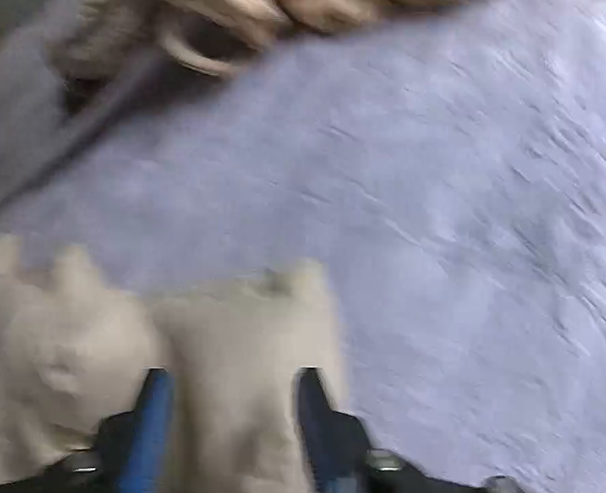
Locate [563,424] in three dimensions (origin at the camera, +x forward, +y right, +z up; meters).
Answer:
(0.162, 0.131, -0.081)

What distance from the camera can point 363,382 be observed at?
0.663 feet

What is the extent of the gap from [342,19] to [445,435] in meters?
0.309

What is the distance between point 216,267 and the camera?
25.0cm

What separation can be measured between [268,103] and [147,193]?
0.117 m

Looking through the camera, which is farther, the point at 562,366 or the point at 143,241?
the point at 143,241

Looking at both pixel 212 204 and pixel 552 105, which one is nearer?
pixel 552 105

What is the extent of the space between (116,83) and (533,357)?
0.398m

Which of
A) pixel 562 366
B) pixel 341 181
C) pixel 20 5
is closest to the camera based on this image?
pixel 562 366

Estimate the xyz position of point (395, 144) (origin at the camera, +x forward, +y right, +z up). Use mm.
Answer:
(229, 53, 57)

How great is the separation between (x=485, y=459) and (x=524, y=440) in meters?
0.021

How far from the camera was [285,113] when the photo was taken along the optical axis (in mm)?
290

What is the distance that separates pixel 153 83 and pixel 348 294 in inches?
12.30

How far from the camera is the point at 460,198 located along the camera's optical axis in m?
0.211

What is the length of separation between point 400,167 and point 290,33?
0.653 feet

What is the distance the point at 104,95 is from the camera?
1.185 ft

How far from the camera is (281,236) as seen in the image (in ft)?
0.802

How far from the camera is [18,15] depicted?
1024 millimetres

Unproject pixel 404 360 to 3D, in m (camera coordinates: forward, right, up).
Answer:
(0.202, 0.052, -0.055)

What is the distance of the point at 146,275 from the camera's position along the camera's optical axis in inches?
10.55

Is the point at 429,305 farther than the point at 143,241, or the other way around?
the point at 143,241

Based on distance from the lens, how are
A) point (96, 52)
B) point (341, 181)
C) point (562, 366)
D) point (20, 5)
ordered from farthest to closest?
point (20, 5), point (96, 52), point (341, 181), point (562, 366)

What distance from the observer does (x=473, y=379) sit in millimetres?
189
